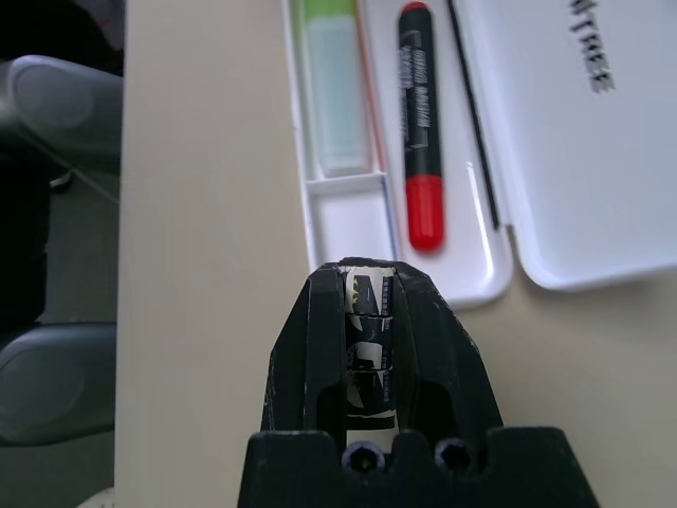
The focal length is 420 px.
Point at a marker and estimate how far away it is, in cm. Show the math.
Pixel: (417, 90)
Endpoints: (401, 127), (437, 125)
Apparent span = √((437 - 401)² + (127 - 125)²) = 36 px
Actual span ≈ 1.6 cm
Depth = focal length × actual span / apparent span = 420 × 1.6 / 36 = 18.7 cm
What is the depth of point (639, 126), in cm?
14.1
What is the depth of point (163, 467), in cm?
17.5
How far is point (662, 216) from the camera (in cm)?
13.3
